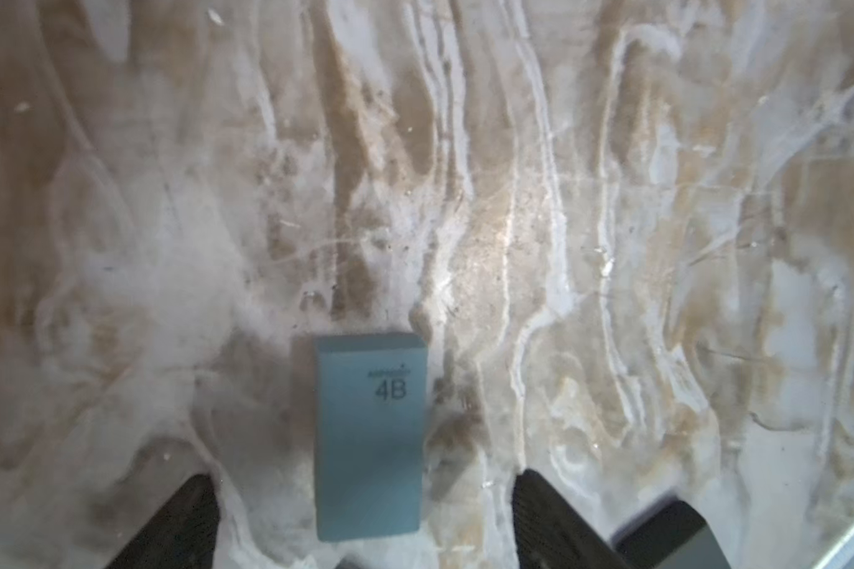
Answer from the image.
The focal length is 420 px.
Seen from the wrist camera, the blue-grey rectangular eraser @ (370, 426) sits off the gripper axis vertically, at 0.014m up.
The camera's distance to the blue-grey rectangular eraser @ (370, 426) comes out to 0.093m.
